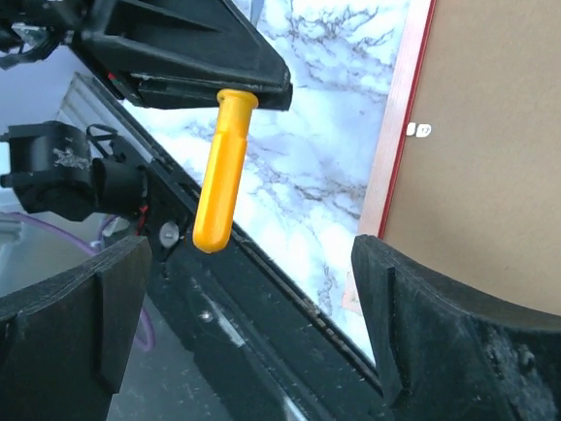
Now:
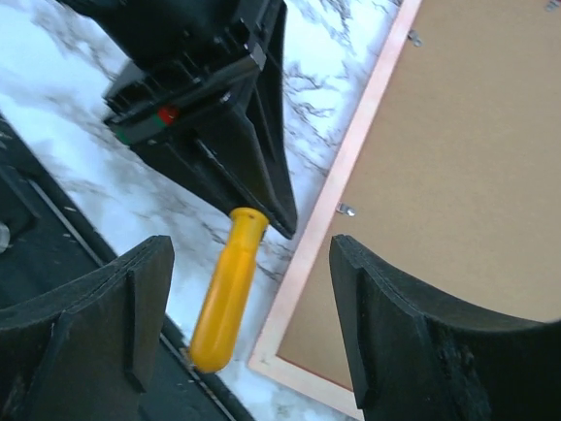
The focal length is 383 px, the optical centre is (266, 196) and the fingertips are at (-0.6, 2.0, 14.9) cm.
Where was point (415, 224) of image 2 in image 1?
[508, 124]
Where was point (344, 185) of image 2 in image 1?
[406, 104]
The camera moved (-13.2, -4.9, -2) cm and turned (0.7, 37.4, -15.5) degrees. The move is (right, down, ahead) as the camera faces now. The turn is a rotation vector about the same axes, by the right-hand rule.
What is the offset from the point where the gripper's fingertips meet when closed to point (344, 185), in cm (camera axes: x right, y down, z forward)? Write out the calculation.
Match in image 1: (406, 104)
Lens distortion: small
Corrected for the turn = (406, 104) rotated by (-0.7, -37.4, 15.5) degrees = (168, 117)
Parallax in x = 168 - 344 = -176 px
Pixels from centre = 168 - 266 = -98 px
Depth = (focal length · move right - pixels from centre · move ahead) / parallax = (383 · (-13.2) - (-98) · (-2)) / (-176) = (-5055.6 - 196) / (-176) = -5251.6 / (-176) = 29.8 cm
Right of the camera = (x - centre x) · depth / focal length = (344 - 266) · 29.8 / 383 = 6.1 cm
Down from the camera = (y - centre y) · depth / focal length = (185 - 196) · 29.8 / 383 = -0.9 cm
Offset = (right, down, depth) - fingertips = (6.1, -0.9, 29.8) - (-0.6, 2.0, 14.9) = (6.7, -2.9, 14.9) cm
Between the fingers? no
